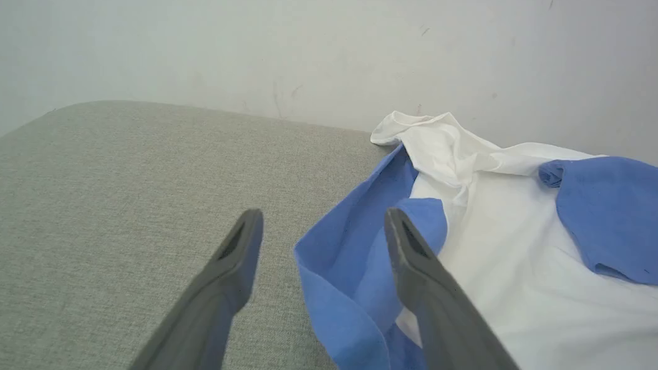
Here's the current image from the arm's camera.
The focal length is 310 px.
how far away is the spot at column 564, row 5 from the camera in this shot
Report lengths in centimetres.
44.3

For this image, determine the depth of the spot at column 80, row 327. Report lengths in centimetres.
16.8

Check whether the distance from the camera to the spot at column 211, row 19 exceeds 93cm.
No.

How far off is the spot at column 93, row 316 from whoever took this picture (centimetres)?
17.2

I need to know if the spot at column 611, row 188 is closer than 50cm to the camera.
Yes.

